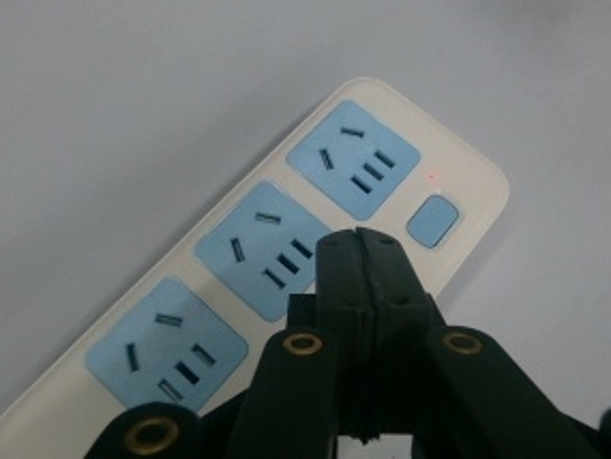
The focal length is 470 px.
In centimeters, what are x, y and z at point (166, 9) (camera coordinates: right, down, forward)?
(-6.2, -9.7, 20.8)

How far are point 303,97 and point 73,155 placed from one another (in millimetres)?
94

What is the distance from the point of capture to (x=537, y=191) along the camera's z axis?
0.187 meters

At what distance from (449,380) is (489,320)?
4.56 inches

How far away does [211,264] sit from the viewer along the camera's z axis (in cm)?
13.8

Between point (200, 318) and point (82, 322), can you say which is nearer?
point (200, 318)

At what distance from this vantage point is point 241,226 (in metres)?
0.143

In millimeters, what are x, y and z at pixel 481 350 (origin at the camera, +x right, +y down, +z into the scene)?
(27, 18, 70)

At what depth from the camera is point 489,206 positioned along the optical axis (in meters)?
0.152

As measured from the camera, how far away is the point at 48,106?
0.188 meters

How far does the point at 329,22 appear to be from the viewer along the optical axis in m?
0.210

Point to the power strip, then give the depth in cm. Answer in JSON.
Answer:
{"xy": [286, 271], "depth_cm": 13.9}

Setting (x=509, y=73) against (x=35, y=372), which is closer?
(x=35, y=372)

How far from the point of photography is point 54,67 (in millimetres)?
195

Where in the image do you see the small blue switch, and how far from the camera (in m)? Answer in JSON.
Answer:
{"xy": [434, 217], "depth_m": 0.148}

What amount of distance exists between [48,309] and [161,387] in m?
0.063

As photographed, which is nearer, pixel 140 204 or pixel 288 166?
pixel 288 166

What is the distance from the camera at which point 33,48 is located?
0.197 m

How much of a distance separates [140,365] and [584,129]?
0.197m
